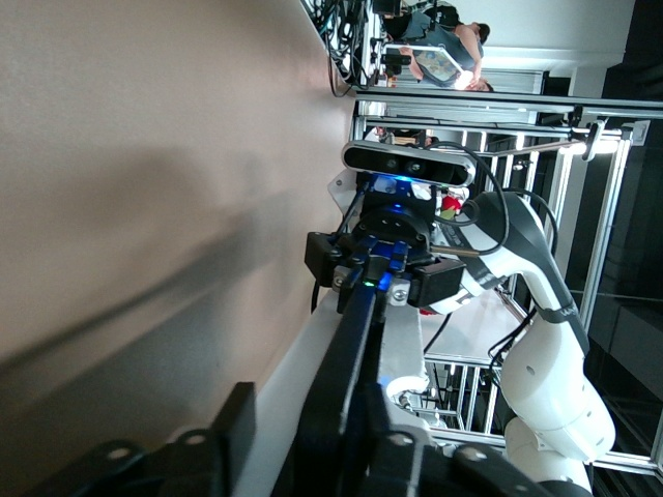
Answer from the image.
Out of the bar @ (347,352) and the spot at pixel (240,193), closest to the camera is the bar @ (347,352).
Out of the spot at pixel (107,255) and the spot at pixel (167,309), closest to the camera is the spot at pixel (107,255).
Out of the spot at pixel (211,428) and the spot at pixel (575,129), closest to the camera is the spot at pixel (211,428).
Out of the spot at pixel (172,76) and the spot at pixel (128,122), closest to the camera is the spot at pixel (128,122).
